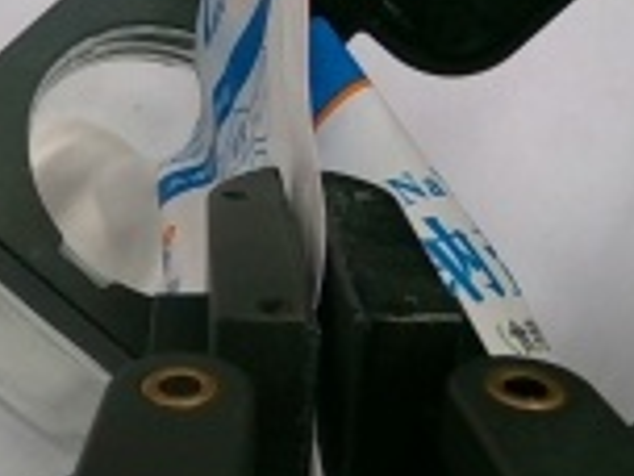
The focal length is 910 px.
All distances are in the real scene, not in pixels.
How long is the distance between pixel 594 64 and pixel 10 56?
264 mm

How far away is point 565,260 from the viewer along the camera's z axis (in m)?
0.320

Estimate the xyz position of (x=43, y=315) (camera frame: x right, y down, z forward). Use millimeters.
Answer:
(-49, 14, 156)

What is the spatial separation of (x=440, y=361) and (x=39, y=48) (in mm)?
110

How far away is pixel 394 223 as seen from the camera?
0.101m

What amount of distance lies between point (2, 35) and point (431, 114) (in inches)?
5.70

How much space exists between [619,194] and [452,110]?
0.239 feet

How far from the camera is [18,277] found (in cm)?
15.1

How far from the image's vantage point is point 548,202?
0.326m

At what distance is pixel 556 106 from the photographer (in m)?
0.346

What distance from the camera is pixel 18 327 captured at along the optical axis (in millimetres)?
180

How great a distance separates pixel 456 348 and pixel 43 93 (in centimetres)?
10.6

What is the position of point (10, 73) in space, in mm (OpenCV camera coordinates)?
(-55, -30, 157)

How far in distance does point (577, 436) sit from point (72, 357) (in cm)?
12.5

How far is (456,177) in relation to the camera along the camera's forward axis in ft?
1.013

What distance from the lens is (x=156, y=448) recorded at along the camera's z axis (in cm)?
6.6

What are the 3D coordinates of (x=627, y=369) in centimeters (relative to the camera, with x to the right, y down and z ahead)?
(10.2, 4.4, 31.5)

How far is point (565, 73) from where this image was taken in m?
0.354
